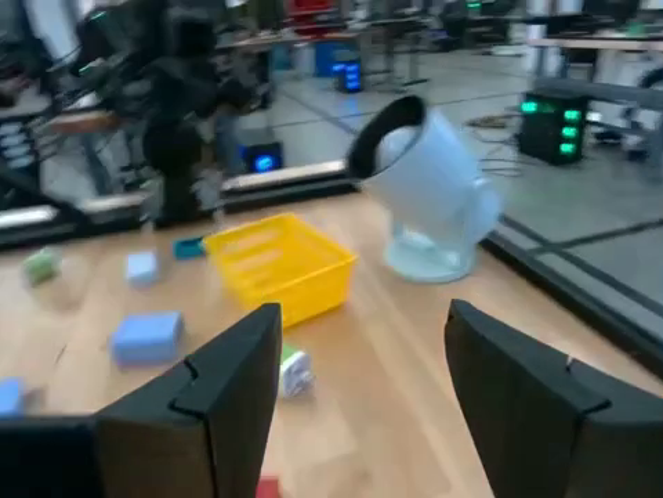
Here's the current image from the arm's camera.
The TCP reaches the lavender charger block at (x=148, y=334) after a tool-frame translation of seventeen centimetres left, sixteen centimetres down and twenty-six centimetres forward.
